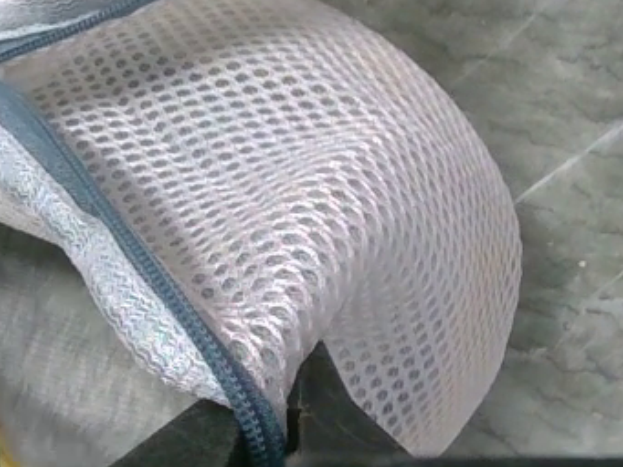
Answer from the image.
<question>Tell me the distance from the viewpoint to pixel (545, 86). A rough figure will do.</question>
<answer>23 cm</answer>
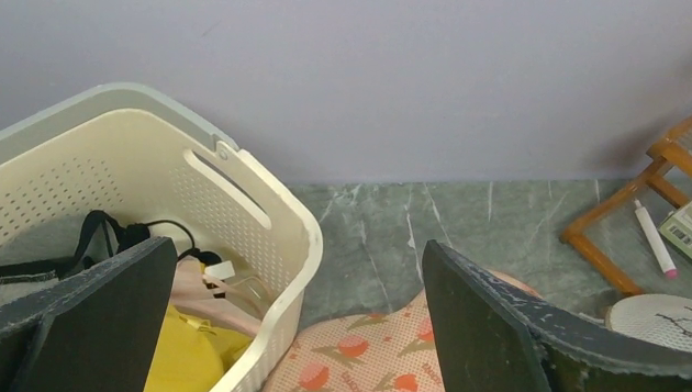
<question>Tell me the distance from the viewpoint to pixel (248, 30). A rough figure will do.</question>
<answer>43 cm</answer>
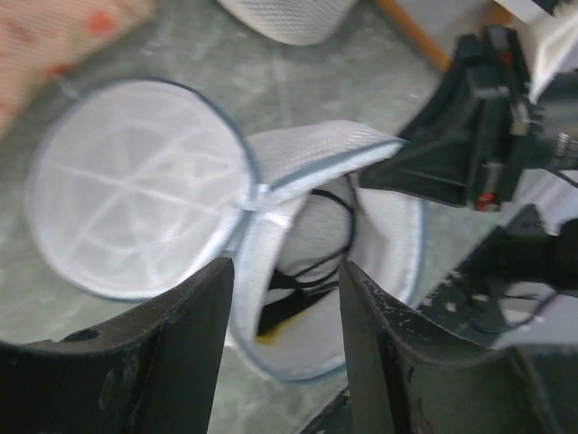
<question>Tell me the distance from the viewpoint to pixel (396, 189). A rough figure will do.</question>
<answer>28 cm</answer>
